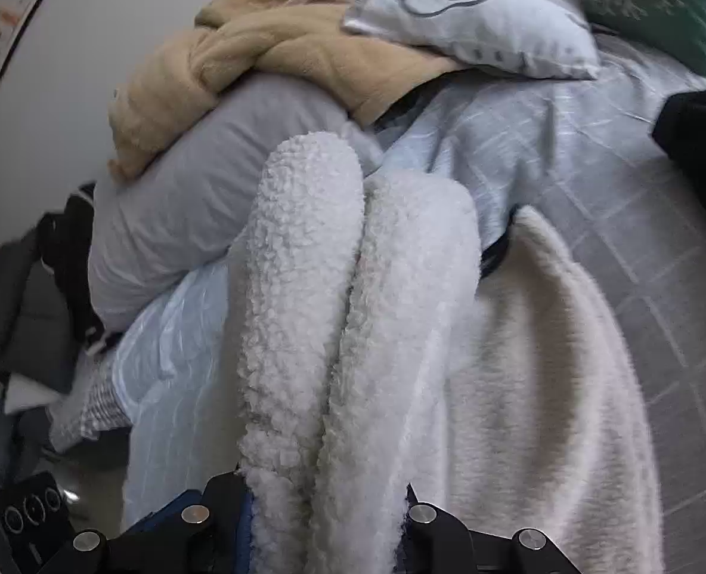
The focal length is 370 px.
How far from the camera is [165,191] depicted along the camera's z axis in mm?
596

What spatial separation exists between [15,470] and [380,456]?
6.526 ft

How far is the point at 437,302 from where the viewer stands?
10.2cm

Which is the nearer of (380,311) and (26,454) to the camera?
(380,311)

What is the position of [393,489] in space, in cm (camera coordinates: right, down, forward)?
(1.1, 4.7, 7.7)

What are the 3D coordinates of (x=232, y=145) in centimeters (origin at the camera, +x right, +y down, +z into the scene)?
(-18.2, -23.0, 53.0)

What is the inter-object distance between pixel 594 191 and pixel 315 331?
0.299 m

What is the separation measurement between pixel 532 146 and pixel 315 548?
1.423ft

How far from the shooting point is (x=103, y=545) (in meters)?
0.052

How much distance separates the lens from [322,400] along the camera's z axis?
0.096 metres

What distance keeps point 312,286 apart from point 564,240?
0.262m

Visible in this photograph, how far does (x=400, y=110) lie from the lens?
60.1 centimetres

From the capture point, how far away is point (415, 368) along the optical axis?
0.302ft

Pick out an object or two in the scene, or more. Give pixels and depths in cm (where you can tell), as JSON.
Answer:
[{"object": "dark bag", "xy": [27, 301], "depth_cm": 100.1}, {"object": "garment", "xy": [545, 407]}, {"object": "fleece", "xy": [337, 318], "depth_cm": 10.6}]

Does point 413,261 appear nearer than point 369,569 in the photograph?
No

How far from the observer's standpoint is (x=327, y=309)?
106 mm

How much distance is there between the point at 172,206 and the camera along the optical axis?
59.5cm

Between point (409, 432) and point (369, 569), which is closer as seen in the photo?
point (369, 569)
